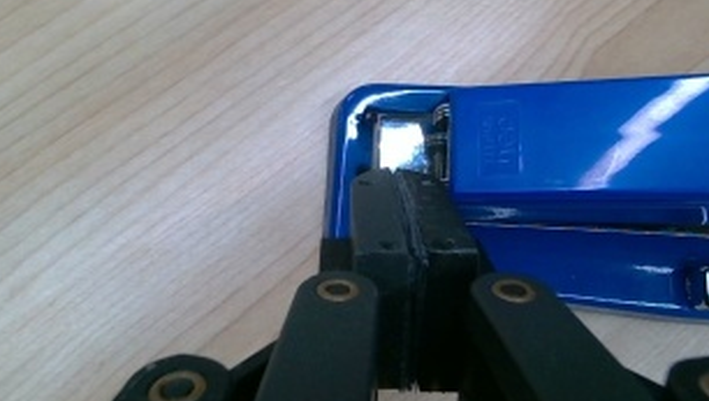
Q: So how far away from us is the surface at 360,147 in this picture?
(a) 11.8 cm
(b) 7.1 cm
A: a
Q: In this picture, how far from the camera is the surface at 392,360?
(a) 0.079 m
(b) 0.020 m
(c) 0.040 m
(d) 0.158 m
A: a
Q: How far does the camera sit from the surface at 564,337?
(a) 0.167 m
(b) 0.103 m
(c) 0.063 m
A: c
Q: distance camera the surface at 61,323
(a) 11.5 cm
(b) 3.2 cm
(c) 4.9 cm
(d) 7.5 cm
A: a
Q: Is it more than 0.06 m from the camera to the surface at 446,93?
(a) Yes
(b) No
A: a
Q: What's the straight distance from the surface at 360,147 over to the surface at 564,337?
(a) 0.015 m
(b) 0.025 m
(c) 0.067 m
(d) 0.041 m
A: c
